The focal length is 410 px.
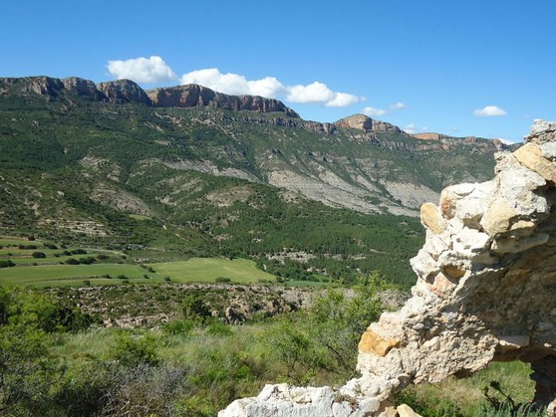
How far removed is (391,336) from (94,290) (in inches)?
1882

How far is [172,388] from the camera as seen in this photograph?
6884 mm

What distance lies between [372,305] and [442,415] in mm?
3743

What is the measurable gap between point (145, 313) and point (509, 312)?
34838mm

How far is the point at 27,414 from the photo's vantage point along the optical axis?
19.4ft

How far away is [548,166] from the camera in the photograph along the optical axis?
4.77 metres

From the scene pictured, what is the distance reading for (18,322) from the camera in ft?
27.4

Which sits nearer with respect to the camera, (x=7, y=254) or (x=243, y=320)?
(x=243, y=320)

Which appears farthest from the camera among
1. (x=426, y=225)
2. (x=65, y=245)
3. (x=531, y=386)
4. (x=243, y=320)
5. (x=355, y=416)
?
(x=65, y=245)

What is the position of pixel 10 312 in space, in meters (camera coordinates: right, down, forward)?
(-5.84, 2.28, 8.93)

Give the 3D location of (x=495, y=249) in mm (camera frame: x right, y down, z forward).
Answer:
(2598, 497, 4838)

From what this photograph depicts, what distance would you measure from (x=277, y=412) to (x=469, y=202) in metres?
3.59

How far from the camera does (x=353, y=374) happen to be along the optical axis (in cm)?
806

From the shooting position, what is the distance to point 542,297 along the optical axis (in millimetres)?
5471

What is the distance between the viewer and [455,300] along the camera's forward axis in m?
5.26

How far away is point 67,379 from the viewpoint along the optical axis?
22.9ft

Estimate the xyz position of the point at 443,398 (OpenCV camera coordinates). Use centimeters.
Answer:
(312, 358, 746)

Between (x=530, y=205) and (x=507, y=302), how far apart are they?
5.16 ft

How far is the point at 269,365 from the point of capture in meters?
9.82

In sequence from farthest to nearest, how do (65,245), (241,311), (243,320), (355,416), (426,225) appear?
(65,245) → (241,311) → (243,320) → (426,225) → (355,416)

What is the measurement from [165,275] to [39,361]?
5923 centimetres

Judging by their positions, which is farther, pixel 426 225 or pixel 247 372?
pixel 247 372

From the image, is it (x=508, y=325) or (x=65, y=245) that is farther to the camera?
(x=65, y=245)
